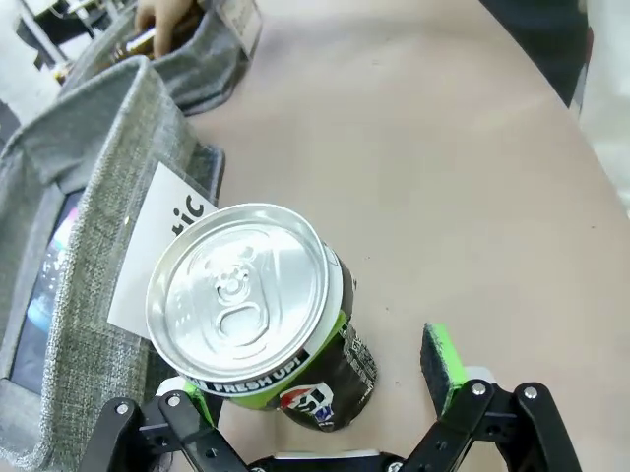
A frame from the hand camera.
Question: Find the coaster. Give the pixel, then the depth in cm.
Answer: I don't see a coaster.

